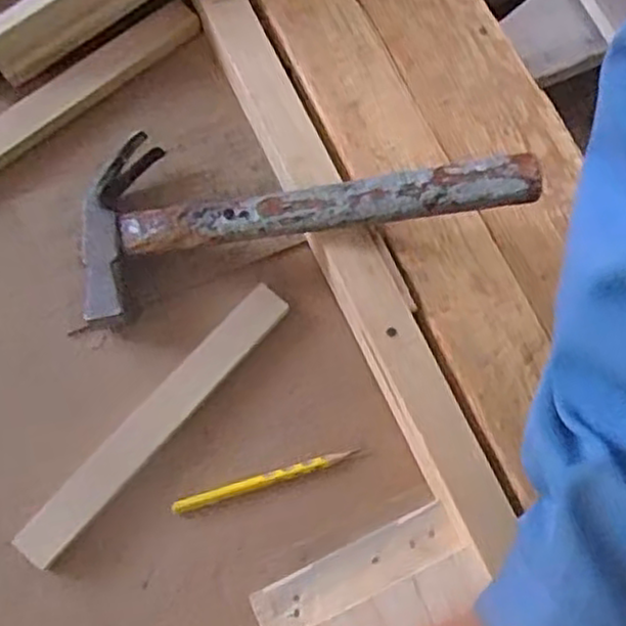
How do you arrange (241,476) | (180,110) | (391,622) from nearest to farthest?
(391,622)
(241,476)
(180,110)

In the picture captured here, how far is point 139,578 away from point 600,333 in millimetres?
300

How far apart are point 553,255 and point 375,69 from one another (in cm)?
18.2

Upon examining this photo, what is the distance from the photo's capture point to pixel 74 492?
0.445 meters

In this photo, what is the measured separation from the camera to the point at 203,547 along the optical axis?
459mm

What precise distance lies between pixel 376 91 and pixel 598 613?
1.182 ft

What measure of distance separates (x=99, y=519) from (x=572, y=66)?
4.135ft

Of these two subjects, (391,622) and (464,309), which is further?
(464,309)

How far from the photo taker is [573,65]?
1.387 m

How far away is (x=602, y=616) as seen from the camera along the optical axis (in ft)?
1.135

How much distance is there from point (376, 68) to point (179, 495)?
0.322 m

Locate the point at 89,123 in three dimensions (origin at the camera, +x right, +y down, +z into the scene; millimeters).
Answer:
(-150, -128, 512)

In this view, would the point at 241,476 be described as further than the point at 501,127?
No

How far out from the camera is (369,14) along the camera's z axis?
55.5 centimetres

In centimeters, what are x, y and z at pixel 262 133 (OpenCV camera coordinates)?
(-3.5, -12.6, 53.0)

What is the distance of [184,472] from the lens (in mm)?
462

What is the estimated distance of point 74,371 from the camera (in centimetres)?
47.4

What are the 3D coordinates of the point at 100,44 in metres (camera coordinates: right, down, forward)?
(-0.147, -0.186, 0.527)

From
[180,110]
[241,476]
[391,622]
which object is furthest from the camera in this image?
[180,110]

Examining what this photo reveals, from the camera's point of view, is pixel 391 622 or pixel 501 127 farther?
pixel 501 127

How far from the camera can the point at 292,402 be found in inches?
19.14

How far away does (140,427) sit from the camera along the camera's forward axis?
1.495 feet

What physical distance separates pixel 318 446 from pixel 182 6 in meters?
0.327
